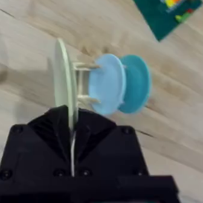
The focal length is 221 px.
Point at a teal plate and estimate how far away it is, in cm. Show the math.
Position in the image: (138, 82)
Edges: (134, 112), (136, 55)
Apparent size = sqrt((136 - 134)^2 + (112 - 55)^2) = 57 px
Actual size: about 10.6 cm
Depth = focal length * actual size / apparent size = 221 * 10.6 / 57 = 41.1 cm
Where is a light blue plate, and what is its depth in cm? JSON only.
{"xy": [108, 84], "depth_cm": 40.4}
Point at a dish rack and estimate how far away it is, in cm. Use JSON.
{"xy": [84, 87], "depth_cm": 46.4}
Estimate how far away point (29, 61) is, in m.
0.432
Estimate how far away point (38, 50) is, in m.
0.436
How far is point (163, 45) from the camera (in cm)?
52.2
